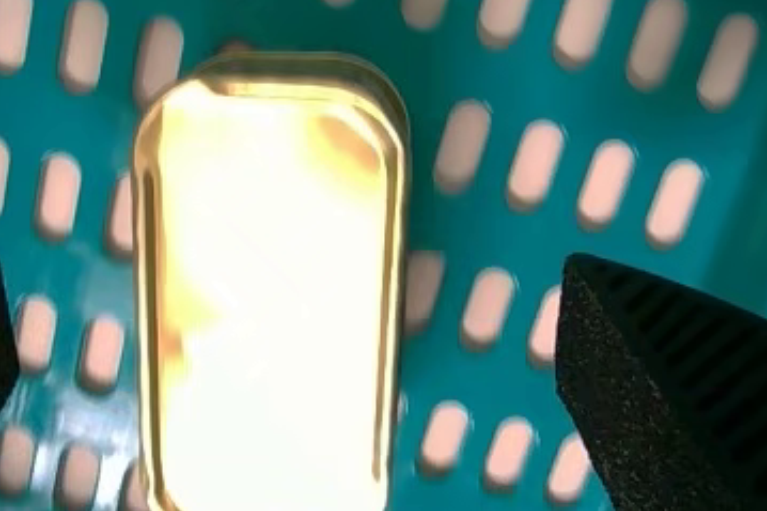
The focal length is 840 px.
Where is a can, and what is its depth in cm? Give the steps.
Location: (270, 304)
Endpoints: (138, 296), (400, 308)
Apparent size = √((400 - 138)² + (308 - 296)²) = 262 px
Real size ≈ 5.0 cm
Distance = focal length × real size / apparent size = 840 × 5.0 / 262 = 16.0 cm
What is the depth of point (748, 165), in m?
0.20
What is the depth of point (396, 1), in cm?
18.8
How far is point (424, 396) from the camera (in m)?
0.21
